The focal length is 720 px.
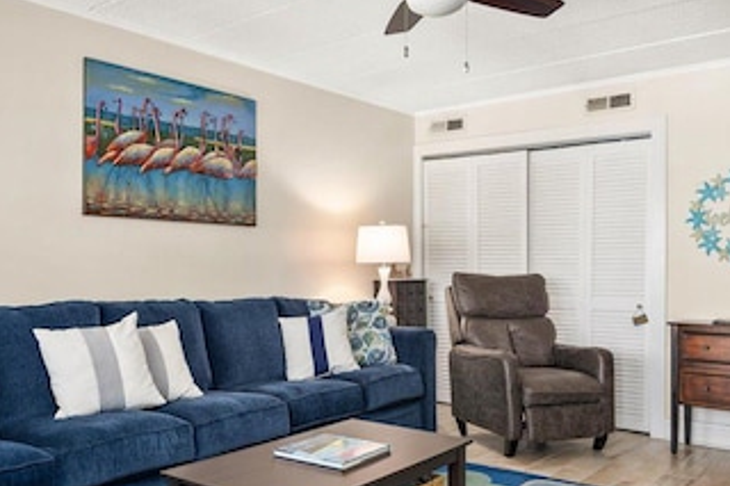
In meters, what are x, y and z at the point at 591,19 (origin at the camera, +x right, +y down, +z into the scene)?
(1.20, -1.19, 4.06)

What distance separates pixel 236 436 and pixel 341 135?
2.88 m

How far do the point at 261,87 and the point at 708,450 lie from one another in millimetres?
3664

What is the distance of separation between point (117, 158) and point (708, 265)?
12.3 ft

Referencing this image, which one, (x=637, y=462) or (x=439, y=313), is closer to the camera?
(x=637, y=462)

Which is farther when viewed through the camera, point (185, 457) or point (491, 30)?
point (491, 30)

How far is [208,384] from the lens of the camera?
12.1 ft

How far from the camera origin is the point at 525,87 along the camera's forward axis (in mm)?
5470

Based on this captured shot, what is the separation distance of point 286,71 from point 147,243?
5.29 feet

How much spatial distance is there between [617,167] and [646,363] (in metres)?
1.38

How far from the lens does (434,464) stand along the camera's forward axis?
8.40ft

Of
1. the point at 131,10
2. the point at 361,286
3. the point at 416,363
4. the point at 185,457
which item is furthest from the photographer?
the point at 361,286

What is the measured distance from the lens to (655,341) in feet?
16.6

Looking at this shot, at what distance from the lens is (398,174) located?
6.08 metres

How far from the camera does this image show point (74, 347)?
3.01 m

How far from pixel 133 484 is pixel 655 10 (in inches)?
136

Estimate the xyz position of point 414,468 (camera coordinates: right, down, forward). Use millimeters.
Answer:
(161, 769, 2440)

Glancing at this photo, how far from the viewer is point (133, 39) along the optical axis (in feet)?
13.0

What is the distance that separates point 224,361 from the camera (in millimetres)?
3805

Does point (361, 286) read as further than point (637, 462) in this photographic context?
Yes

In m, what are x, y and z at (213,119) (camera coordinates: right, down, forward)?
(-0.93, -0.74, 4.38)

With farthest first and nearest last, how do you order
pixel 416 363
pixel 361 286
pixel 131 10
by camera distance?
1. pixel 361 286
2. pixel 416 363
3. pixel 131 10

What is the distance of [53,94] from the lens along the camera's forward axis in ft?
11.8
